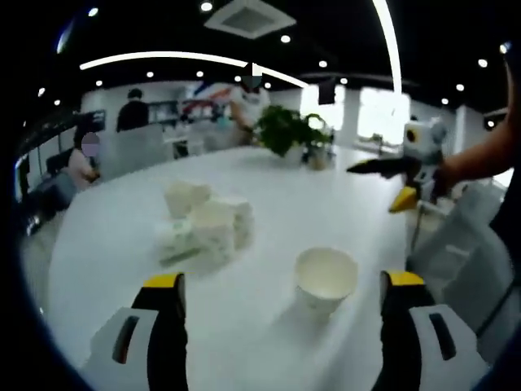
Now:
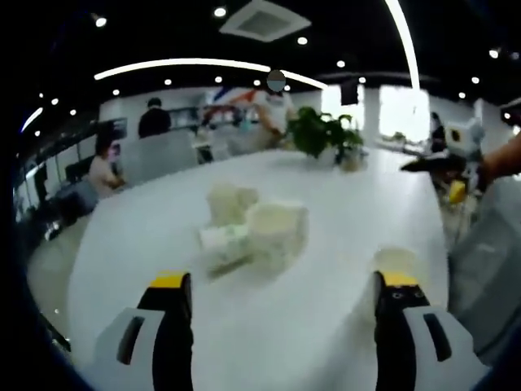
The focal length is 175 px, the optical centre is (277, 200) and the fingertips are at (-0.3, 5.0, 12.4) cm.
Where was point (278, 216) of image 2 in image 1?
[216, 212]
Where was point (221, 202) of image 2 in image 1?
[177, 198]
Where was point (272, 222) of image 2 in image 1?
[211, 218]
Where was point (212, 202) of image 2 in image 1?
[168, 198]
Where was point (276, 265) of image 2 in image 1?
[218, 258]
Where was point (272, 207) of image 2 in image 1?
[213, 204]
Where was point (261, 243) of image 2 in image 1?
[202, 237]
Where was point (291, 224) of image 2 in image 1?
[229, 221]
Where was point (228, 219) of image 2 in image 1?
[182, 214]
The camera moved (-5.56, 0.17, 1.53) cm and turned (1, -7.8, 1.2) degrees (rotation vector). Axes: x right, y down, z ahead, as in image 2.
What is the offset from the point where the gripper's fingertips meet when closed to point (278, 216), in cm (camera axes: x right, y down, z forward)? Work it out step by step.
Same point in image 1: (216, 212)
Lens distortion: too large to triangulate
Depth by eye ~ 25.7 cm
Right of the camera = (x - centre x) * depth / focal length = (278 - 277) * 25.7 / 175 = 0.1 cm
Down from the camera = (y - centre y) * depth / focal length = (216 - 200) * 25.7 / 175 = 2.3 cm
From the fingertips = (right, down, depth) - fingertips = (0.1, 2.3, 25.7) - (-0.3, 5.0, 12.4) = (0.4, -2.7, 13.3) cm
Is that point where the fingertips would close? no
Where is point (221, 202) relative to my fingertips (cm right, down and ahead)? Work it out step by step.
Same point in image 1: (177, 198)
Lens distortion: too large to triangulate
Depth by eye ~ 33.7 cm
Right of the camera ~ -11.3 cm
Down from the camera ~ 0.4 cm
From the fingertips = (right, down, depth) - fingertips = (-11.3, 0.4, 33.7) - (-0.3, 5.0, 12.4) = (-11.0, -4.6, 21.3) cm
Is that point where the fingertips would close? no
